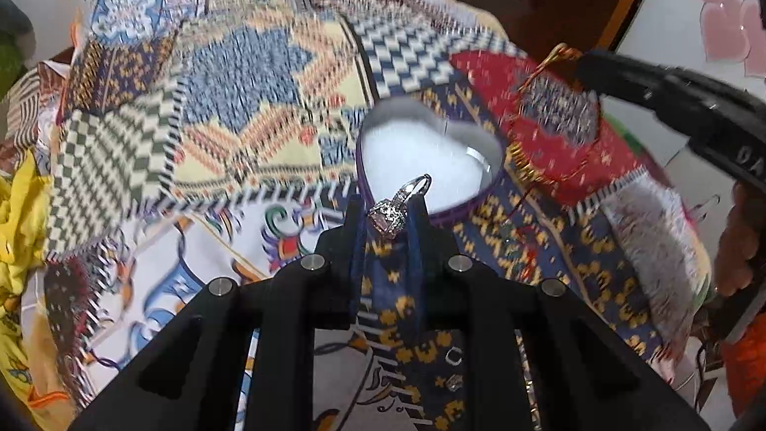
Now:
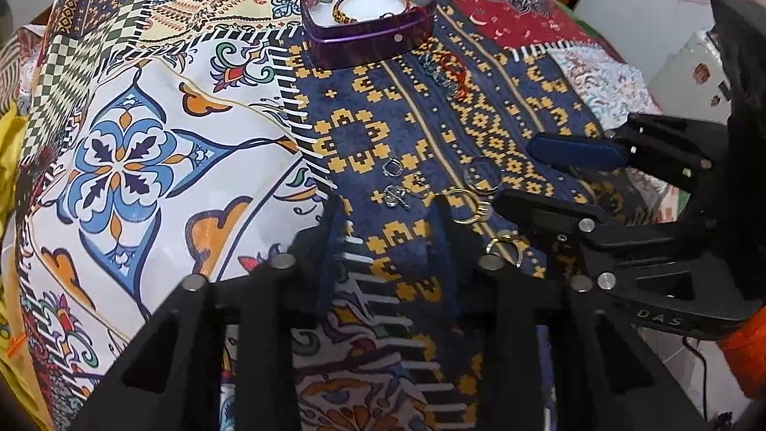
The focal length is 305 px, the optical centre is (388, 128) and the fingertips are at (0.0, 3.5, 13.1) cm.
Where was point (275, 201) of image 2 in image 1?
[359, 407]
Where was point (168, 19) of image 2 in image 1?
[202, 153]
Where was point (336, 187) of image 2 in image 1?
[406, 379]
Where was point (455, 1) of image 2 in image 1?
[513, 141]
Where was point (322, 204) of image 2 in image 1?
[398, 398]
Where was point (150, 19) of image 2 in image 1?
[181, 148]
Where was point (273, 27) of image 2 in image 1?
[324, 182]
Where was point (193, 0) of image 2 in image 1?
[229, 129]
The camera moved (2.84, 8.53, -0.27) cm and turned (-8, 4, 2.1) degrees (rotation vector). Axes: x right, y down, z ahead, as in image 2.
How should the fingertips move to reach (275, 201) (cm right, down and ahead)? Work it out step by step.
Same point in image 1: (359, 407)
Lens distortion: too large to triangulate
Depth ≈ 11.1 cm
Right of the camera ≈ -4.4 cm
Down from the camera ≈ 2.9 cm
From the fingertips = (right, down, depth) − fingertips = (-4.4, 2.9, 11.1) − (0.0, 3.5, 13.1) = (-4.4, -0.6, -2.0) cm
Between the fingers? maybe
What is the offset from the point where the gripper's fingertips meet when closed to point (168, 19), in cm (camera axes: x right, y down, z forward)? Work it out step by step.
Same point in image 1: (202, 153)
Lens distortion: too large to triangulate
Depth ≈ 18.8 cm
Right of the camera ≈ -17.9 cm
Down from the camera ≈ -8.8 cm
From the fingertips = (right, down, depth) − fingertips = (-17.9, -8.8, 18.8) − (0.0, 3.5, 13.1) = (-17.9, -12.3, 5.7) cm
Between the fingers? no
